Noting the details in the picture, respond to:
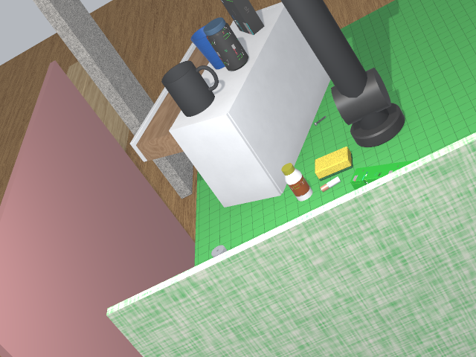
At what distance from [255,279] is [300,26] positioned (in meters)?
0.643

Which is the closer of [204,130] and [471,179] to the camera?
[471,179]

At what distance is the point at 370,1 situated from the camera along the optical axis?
14.313 feet

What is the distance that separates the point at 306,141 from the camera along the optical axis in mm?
2404

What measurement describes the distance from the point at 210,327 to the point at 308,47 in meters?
1.041

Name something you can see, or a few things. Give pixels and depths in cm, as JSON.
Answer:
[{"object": "jar", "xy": [225, 44], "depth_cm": 226.0}, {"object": "bottle", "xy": [297, 182], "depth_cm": 217.2}]

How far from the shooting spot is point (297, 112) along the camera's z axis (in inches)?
94.79

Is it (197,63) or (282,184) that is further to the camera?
(197,63)

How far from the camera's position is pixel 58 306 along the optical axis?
7.201 ft

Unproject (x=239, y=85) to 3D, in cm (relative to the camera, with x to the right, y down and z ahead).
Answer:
(0.5, -22.8, 222.9)

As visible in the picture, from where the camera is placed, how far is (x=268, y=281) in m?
1.692

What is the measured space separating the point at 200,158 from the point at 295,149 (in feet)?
0.856

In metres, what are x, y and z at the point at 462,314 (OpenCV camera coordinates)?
(0.429, 0.260, 1.745)

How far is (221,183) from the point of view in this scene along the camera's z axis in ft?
7.588

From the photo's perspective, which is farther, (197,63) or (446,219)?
(197,63)

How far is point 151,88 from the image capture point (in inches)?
196.24

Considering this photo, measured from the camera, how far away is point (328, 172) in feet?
7.248

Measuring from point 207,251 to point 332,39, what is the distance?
60.4 centimetres
